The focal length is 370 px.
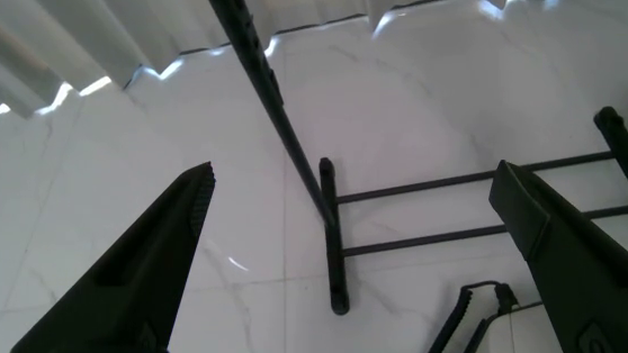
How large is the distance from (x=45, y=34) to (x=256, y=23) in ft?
2.198

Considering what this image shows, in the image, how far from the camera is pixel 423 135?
0.998 metres

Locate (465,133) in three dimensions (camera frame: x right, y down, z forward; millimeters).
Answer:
(408, -116, 972)

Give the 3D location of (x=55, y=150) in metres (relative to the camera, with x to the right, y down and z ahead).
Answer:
(-0.871, -0.089, 1.256)

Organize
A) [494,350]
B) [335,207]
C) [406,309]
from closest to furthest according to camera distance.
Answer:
[494,350] < [406,309] < [335,207]

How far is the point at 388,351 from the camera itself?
0.745 m

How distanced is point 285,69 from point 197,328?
0.829 metres

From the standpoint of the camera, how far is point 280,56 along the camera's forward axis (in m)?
1.263

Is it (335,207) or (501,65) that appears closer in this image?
(335,207)

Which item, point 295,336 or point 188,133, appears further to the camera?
point 188,133

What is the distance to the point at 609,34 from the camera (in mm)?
1039

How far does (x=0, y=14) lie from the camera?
1110 mm

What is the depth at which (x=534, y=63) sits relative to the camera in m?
1.045

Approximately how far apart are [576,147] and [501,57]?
0.357 metres

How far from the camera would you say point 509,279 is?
761mm

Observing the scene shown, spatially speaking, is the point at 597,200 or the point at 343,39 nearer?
the point at 597,200

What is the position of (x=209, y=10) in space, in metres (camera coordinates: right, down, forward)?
(-0.327, -0.526, 1.175)

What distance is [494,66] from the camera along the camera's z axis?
1067 mm

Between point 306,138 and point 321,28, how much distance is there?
464 mm

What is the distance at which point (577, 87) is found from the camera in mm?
972

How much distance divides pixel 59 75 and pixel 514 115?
1482 millimetres

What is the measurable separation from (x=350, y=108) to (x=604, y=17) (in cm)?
81.1

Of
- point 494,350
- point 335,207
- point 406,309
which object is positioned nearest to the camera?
point 494,350
